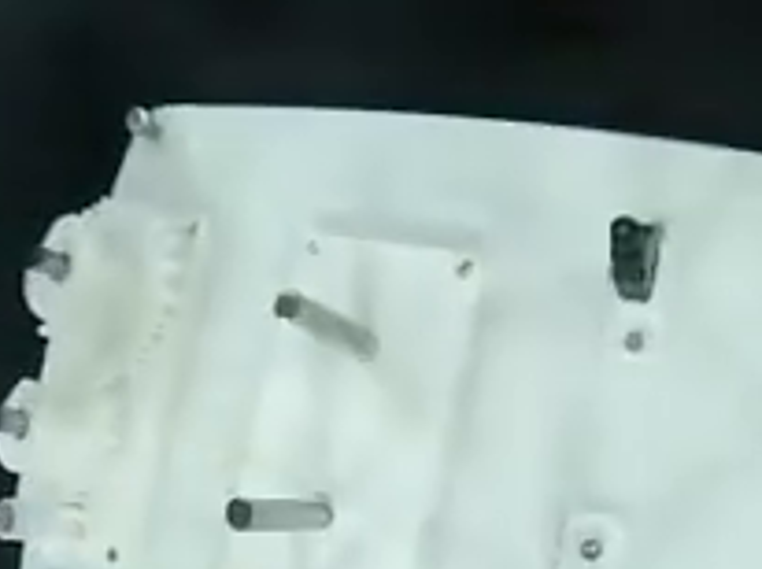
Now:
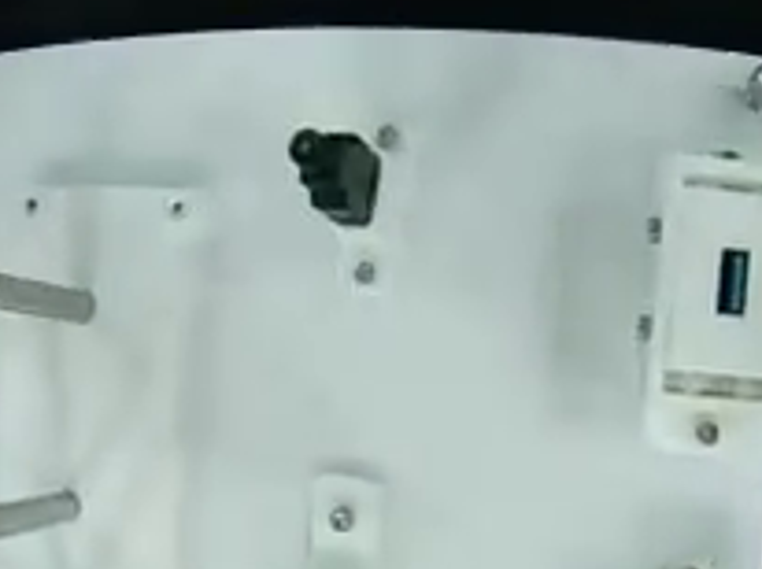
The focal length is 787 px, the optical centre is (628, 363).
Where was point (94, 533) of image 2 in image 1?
[341, 542]
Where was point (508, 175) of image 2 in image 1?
[756, 272]
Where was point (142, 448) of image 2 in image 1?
[403, 472]
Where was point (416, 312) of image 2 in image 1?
[673, 378]
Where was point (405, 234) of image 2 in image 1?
[668, 312]
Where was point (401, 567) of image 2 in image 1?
out of view
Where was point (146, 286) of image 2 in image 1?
[426, 331]
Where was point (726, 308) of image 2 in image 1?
out of view
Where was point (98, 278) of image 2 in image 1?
[377, 320]
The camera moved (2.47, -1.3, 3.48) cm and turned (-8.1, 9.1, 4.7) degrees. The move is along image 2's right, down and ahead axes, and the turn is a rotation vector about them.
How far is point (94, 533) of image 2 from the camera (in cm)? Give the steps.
In image 1: (341, 542)
Lens distortion: too large to triangulate
Depth by eye: about 15.9 cm
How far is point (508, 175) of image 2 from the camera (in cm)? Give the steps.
In image 1: (756, 272)
Lens distortion: small
Without the rotation = (756, 272) rotated by (8.1, -9.1, -4.7) degrees = (619, 153)
Disparity in x = 619 - 508 = 111 px
Pixels from centre = 619 - 628 = -9 px
Depth = (focal length * move right - pixels from centre * move ahead) / disparity = (787 * 2.47 - (-9) * 3.48) / 111 = (1943.89 - (-31.32)) / 111 = 1975.21 / 111 = 17.8 cm
